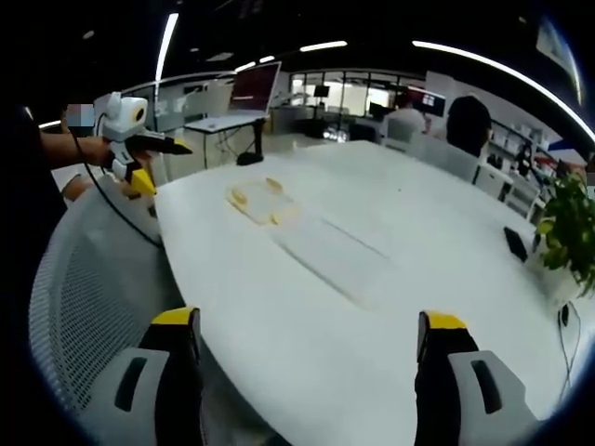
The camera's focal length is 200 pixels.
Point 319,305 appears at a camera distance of 233 mm.
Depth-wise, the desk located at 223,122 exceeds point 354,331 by 438 mm.
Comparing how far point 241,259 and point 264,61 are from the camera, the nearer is point 241,259.
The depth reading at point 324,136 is 4673 mm.
